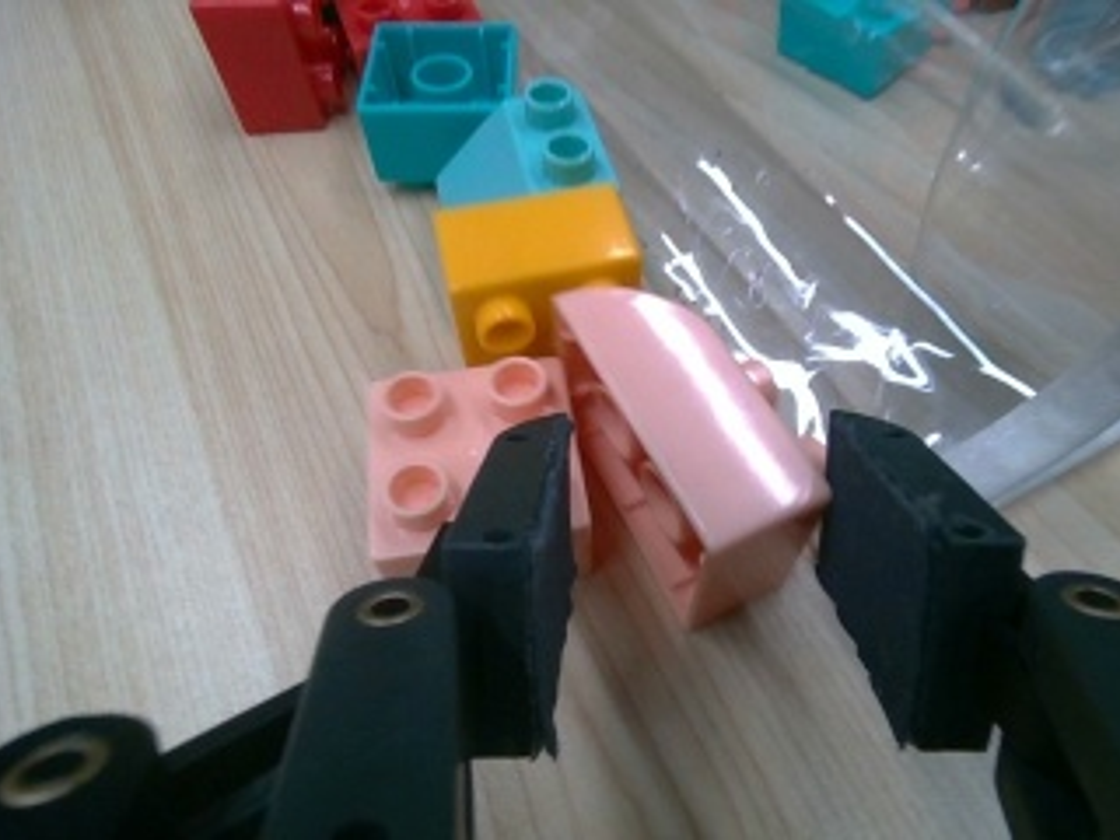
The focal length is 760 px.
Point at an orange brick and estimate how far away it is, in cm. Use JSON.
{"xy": [533, 264], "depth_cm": 12.1}
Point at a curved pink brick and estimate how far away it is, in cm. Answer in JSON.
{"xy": [691, 460], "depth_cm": 8.8}
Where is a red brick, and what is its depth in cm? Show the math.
Position in the image: (271, 54)
Endpoints: (218, 68), (348, 68)
Apparent span = 348 - 218 = 130 px
True span ~ 2.9 cm
Depth = focal length * true span / apparent span = 760 * 2.9 / 130 = 17.0 cm
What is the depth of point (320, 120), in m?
0.182
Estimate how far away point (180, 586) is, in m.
0.124
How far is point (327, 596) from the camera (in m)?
0.124
